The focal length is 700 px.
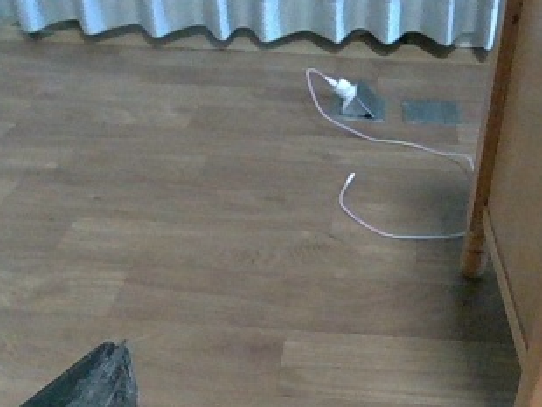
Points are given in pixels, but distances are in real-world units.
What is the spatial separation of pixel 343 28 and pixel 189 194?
30.49 inches

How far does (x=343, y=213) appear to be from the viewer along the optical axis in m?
1.132

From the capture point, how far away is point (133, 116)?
1467 mm

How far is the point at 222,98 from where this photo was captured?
1535 mm

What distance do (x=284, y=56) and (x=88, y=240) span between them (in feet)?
2.796

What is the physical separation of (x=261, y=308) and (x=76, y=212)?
1.275 feet

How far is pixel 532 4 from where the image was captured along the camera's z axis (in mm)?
678

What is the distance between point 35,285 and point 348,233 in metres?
0.460

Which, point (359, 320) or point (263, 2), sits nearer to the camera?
point (359, 320)

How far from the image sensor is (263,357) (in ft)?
2.823

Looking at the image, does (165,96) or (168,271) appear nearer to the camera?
(168,271)

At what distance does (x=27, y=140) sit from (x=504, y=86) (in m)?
0.935

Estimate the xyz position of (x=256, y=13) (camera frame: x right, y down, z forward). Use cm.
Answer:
(-3.4, -47.3, 176.8)

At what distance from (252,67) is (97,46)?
0.420 m

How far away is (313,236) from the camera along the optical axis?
1080 mm

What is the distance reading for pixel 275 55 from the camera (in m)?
1.770

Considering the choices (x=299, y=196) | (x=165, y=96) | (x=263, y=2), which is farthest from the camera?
(x=263, y=2)

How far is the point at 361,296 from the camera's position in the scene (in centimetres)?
95.6

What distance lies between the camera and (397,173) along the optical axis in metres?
1.244

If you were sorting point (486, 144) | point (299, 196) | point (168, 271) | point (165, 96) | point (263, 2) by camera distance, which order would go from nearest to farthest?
point (486, 144) < point (168, 271) < point (299, 196) < point (165, 96) < point (263, 2)

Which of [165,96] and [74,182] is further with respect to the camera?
[165,96]

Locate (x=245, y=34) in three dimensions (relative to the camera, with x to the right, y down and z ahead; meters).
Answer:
(-0.062, -0.439, 1.844)

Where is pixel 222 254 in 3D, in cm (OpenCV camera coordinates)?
(-6.9, 7.6, 104.6)
